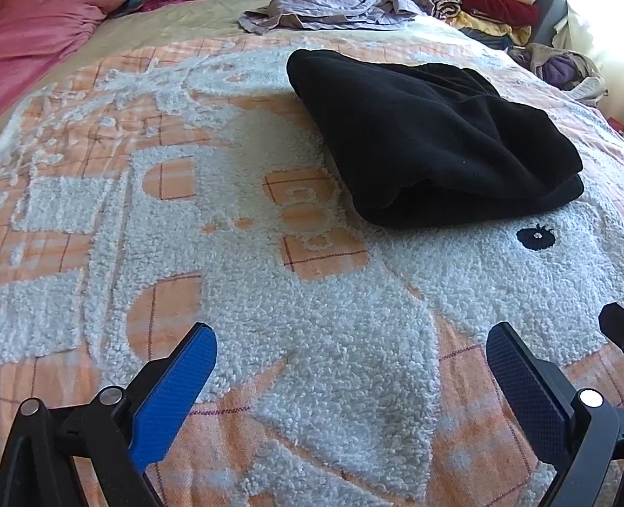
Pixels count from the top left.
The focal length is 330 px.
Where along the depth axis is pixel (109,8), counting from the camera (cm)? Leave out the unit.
102
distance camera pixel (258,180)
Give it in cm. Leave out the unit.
24
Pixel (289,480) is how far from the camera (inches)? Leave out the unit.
4
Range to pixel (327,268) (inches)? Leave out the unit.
7
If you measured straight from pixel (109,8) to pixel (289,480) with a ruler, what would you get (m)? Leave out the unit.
1.79
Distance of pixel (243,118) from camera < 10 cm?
no
